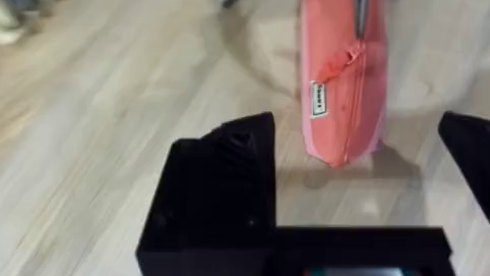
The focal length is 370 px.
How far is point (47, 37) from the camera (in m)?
0.41
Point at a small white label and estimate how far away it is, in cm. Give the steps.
Pixel: (318, 89)
Opposite edges: (319, 85), (319, 116)
Span in the image = 116 - 85 = 31 px
Physical span ≈ 2.9 cm
Distance = focal length · physical span / span in the image = 370 · 2.9 / 31 = 34.6 cm
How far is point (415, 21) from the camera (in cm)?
41.2
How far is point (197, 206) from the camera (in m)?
0.14
